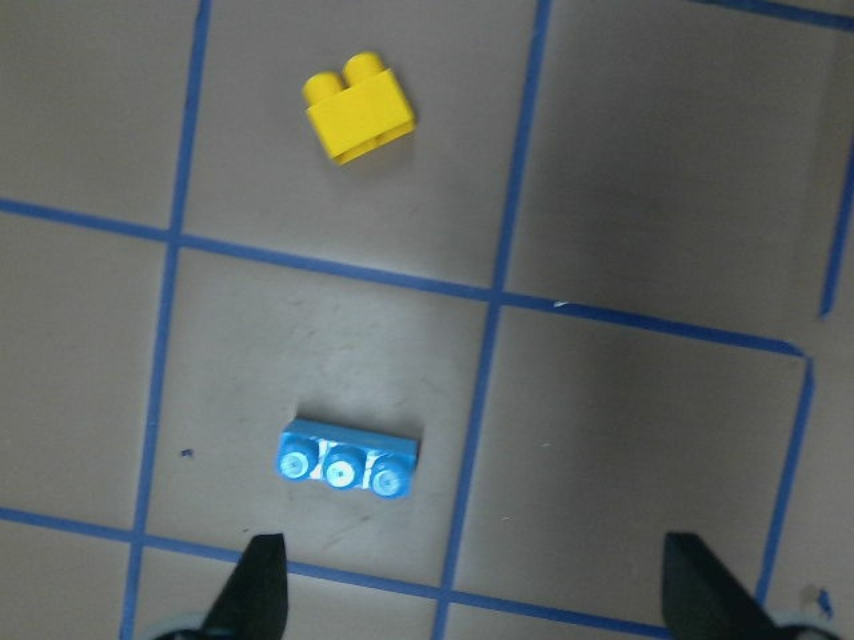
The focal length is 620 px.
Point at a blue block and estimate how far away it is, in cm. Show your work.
Position in the image: (351, 459)
Opposite edges: (279, 446), (413, 472)
Apparent span = sqrt((413 - 279)**2 + (472 - 446)**2) = 136 px
Physical span ~ 9.4 cm
Distance = focal length * physical span / apparent span = 620 * 9.4 / 136 = 42.9 cm
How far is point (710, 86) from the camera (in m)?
0.428
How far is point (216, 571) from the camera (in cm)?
47.5
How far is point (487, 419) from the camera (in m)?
0.458
